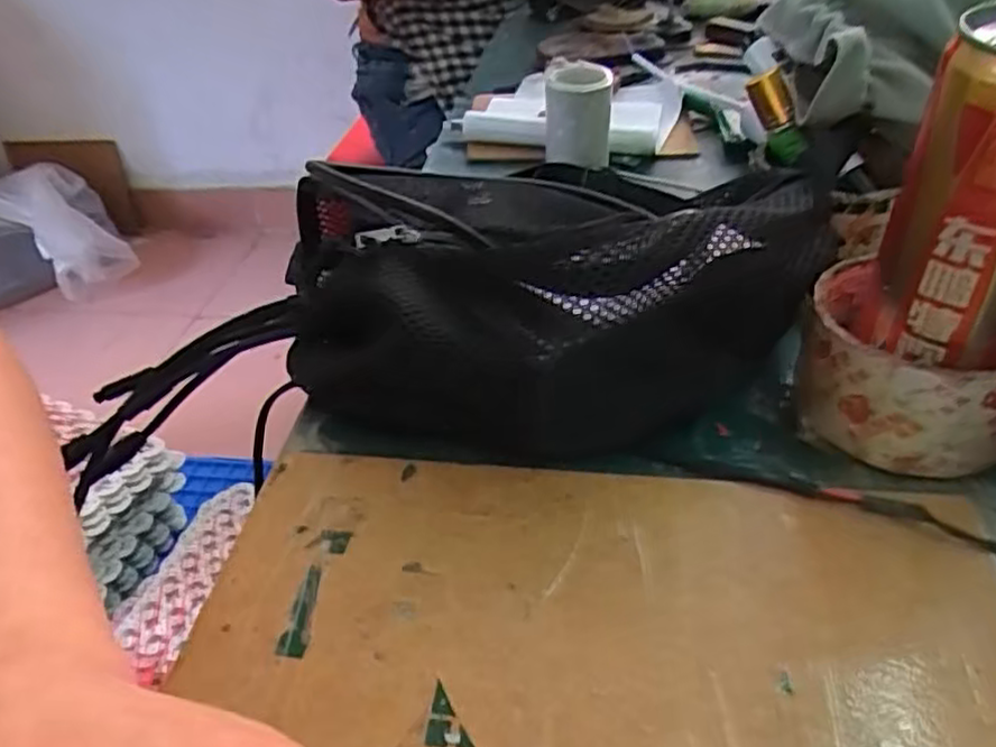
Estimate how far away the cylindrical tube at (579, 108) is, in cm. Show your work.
Opposite edges: (581, 60), (574, 166)
Physical size ≈ 6.6 cm
Size in pixels = √((581 - 574)² + (166 - 60)²) = 106 px
Focal length ≈ 770 px
Distance from the camera = focal length × physical size / size in pixels = 770 × 6.6 / 106 = 47.9 cm
